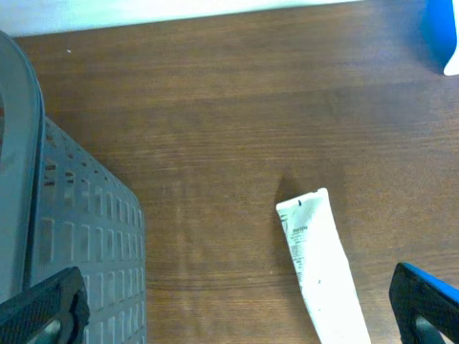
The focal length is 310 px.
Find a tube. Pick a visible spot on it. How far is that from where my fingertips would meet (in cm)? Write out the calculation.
Where the fingertips would meet: at (237, 282), depth ≈ 9.5 cm
Tube: at (320, 268), depth ≈ 35.5 cm
Ahead = object depth − fingertip depth = 35.5 − 9.5 = 26.0 cm
Right of the fingertips ≈ 9.2 cm
Down from the fingertips ≈ 7.5 cm
Distance = √(ahead² + right² + down²) = √(26.0² + 9.2² + 7.5²) = 28.6 cm
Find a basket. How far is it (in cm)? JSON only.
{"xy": [20, 192], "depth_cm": 14.3}
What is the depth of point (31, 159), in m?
0.149
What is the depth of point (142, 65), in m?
0.494
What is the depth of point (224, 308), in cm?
38.8
